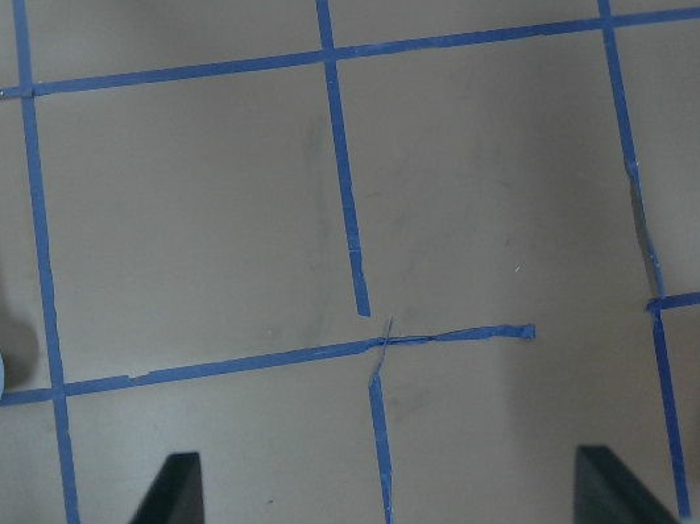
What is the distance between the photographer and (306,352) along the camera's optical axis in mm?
489

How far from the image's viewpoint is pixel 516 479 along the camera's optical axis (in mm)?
497

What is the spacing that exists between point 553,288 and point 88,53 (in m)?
0.422

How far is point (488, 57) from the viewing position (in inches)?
19.99

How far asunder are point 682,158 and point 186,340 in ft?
1.430

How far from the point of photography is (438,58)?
0.505m

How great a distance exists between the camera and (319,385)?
0.489 metres

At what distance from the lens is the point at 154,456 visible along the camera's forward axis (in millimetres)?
478

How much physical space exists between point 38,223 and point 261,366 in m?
0.209

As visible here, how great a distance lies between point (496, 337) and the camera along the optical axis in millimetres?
500

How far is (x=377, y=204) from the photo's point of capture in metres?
0.497

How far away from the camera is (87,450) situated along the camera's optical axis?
1.558 ft

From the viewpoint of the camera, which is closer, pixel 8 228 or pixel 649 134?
pixel 8 228

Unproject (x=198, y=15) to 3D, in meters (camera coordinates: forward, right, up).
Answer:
(0.491, -0.124, 0.202)

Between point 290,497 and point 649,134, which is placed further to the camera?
point 649,134

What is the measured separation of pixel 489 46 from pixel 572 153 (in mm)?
113

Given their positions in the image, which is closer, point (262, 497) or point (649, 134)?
point (262, 497)

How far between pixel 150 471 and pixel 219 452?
5.5 centimetres

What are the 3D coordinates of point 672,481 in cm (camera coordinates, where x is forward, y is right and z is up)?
(50.7, 26.2, -17.8)

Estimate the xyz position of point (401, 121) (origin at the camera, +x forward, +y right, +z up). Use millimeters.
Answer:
(501, 42, 115)

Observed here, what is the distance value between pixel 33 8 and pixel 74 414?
0.326 metres
